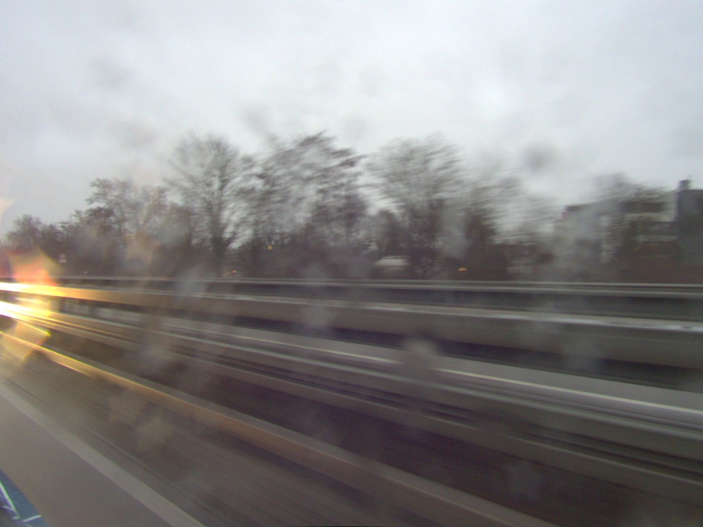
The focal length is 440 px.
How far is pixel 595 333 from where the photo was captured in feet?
7.55

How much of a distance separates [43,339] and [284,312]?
6.19m

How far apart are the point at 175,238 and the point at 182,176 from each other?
9.16m

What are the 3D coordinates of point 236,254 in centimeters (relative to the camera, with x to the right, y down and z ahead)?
(-886, -66, 3345)

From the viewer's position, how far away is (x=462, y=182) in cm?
2176

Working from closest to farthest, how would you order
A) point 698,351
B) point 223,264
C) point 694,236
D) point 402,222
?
1. point 698,351
2. point 402,222
3. point 223,264
4. point 694,236

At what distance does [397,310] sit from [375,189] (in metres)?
21.1

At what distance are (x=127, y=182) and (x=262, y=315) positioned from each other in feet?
133

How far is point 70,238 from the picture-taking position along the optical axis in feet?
180

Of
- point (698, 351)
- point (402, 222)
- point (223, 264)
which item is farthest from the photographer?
point (223, 264)

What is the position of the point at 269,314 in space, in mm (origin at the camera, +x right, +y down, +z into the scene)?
(-2431, 1460, 12875)

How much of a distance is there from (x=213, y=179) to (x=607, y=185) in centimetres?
3073

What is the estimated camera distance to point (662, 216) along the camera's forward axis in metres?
32.8

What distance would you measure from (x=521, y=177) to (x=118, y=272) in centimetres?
4365

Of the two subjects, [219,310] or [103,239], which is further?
[103,239]

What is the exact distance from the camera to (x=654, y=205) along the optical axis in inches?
1272

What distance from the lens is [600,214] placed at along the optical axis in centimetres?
3456

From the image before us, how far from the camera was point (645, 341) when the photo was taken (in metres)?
2.15

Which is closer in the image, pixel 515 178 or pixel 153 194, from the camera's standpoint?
pixel 515 178

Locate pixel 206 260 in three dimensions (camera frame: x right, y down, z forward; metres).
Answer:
(-12.85, -0.25, 38.51)

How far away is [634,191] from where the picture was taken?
110ft

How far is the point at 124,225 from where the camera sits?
150 feet

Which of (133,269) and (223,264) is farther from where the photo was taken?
(133,269)
